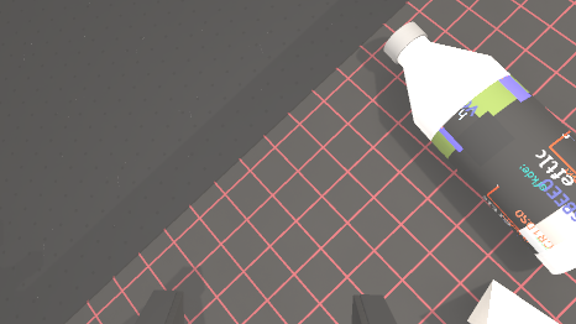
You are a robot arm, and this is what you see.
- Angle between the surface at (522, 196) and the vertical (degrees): 46°
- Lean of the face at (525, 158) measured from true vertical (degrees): 75°
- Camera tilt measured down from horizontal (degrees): 74°
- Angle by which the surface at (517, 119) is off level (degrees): 8°
